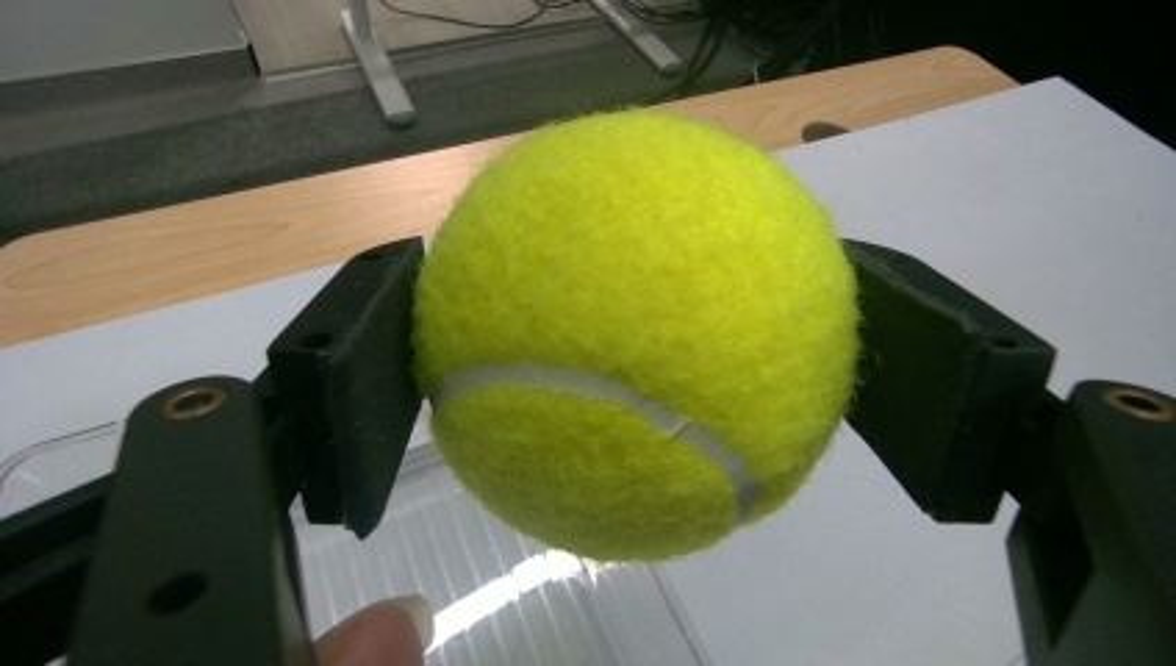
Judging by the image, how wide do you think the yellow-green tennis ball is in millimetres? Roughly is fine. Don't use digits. Fifty-four millimetres.
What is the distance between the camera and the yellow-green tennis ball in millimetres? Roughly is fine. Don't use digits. Sixty millimetres.
